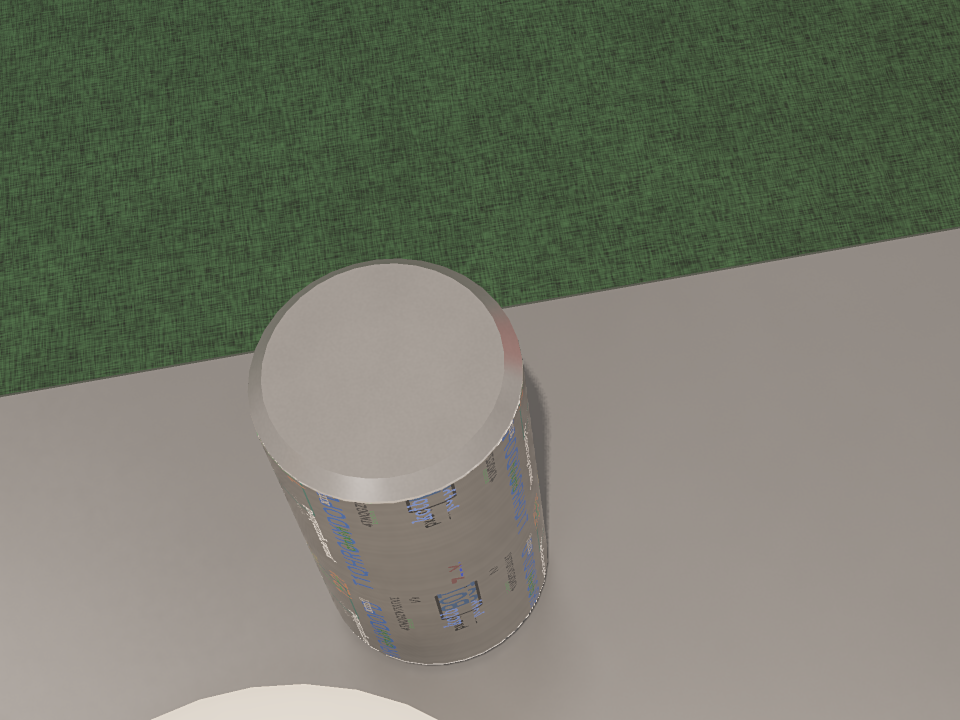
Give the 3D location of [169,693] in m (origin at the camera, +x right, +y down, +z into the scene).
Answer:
(-0.091, 0.098, 0.484)

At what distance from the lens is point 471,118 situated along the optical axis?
140.5 cm

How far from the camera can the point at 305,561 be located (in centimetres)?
50.1

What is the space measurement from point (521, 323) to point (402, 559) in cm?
14.5

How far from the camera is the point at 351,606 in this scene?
1.490 ft

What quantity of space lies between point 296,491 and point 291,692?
0.097 metres

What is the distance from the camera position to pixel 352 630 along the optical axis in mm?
483

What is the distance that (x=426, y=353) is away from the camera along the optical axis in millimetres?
391

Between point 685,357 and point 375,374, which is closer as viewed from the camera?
point 375,374

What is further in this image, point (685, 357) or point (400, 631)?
point (685, 357)

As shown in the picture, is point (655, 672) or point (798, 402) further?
point (798, 402)

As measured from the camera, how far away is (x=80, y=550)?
1.670 ft

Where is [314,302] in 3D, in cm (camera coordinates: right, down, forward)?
(-4.0, -1.4, 40.1)

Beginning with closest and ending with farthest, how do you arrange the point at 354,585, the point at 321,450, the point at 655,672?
1. the point at 321,450
2. the point at 354,585
3. the point at 655,672

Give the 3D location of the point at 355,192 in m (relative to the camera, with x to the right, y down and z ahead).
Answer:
(-0.104, -0.140, 1.378)

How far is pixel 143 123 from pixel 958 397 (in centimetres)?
104.6

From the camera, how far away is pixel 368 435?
0.382 metres

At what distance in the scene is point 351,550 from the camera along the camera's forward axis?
0.408m

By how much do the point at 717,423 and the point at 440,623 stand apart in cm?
11.7

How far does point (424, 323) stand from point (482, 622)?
103 mm

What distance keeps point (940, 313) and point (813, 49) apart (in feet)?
3.053

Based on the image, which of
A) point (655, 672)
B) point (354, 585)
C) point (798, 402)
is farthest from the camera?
point (798, 402)

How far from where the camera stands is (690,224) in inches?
52.50
